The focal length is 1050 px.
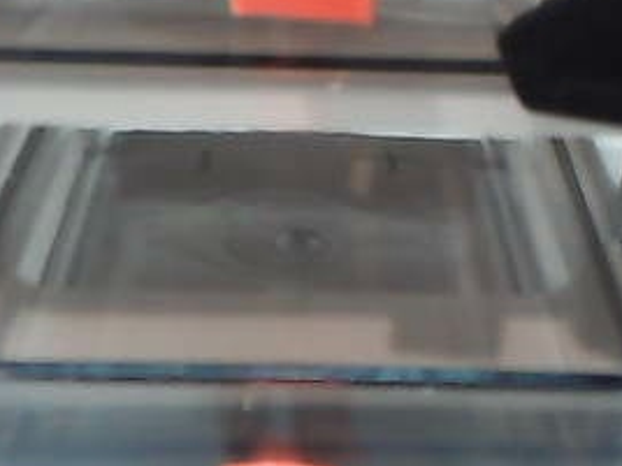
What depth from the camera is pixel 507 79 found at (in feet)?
0.45

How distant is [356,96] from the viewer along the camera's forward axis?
0.14 metres

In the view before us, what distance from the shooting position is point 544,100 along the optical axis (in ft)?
0.41

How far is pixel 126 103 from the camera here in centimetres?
13.7

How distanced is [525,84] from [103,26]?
0.05 m

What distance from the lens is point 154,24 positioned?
13.2 cm

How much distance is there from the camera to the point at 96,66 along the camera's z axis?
135 mm

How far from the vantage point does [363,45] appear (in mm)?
134

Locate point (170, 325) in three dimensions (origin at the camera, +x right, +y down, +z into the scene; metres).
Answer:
(-0.031, 0.021, 0.239)

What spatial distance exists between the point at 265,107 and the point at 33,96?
3.0 centimetres

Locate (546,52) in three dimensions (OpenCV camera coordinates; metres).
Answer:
(0.028, -0.021, 0.122)

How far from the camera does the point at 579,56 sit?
119mm

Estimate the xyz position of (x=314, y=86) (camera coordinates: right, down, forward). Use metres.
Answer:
(0.000, -0.019, 0.137)

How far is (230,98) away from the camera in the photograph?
13.7 centimetres
